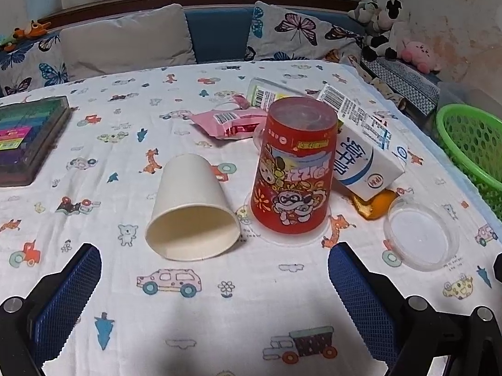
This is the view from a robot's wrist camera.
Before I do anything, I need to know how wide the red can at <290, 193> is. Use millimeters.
60 millimeters
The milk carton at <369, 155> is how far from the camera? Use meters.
0.224 meters
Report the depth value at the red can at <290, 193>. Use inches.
8.6 inches
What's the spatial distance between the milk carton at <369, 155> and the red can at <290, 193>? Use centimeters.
8.4 centimeters
